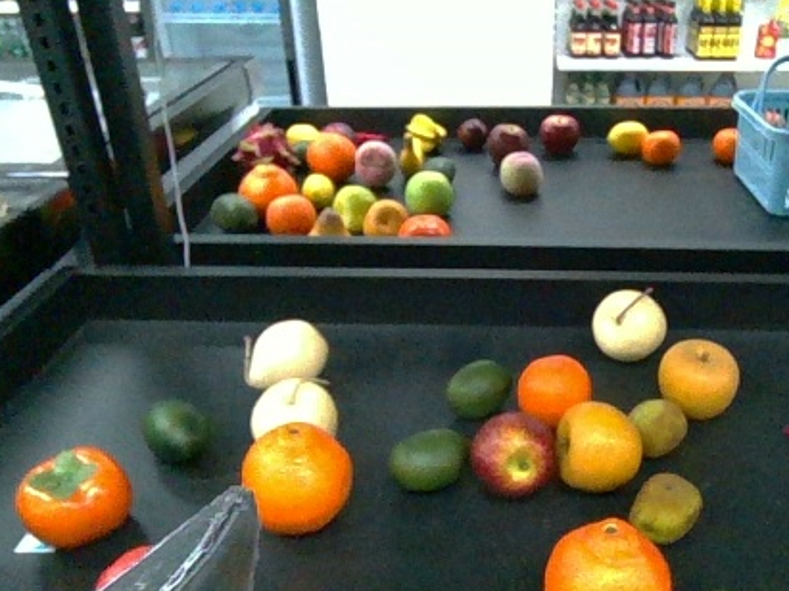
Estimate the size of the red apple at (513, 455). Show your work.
Actual span ≈ 8.0 cm
Opposite edges: (513, 411), (513, 497)
Span in pixels = 497 − 411 = 86 px
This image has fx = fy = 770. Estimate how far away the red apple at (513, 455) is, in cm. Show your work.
Depth = focal length × actual span / span in pixels = 770 × 8.0 / 86 = 71.6 cm
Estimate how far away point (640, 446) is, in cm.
72.2
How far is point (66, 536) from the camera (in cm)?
64.0
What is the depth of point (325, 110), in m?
1.679
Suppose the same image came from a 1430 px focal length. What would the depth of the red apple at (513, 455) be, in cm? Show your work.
Depth = focal length × actual span / span in pixels = 1430 × 8.0 / 86 = 133.0 cm
